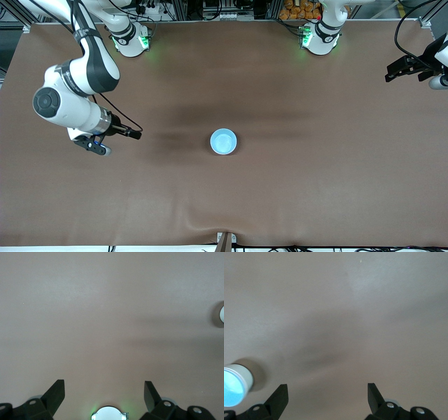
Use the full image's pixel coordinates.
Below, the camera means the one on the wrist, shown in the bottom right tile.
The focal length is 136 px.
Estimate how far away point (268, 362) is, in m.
0.420
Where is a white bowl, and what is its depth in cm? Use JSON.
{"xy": [246, 375], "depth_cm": 40.5}
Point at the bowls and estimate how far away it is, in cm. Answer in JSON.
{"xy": [233, 386], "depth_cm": 40.0}
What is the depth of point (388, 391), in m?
0.417
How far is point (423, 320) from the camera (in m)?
0.353
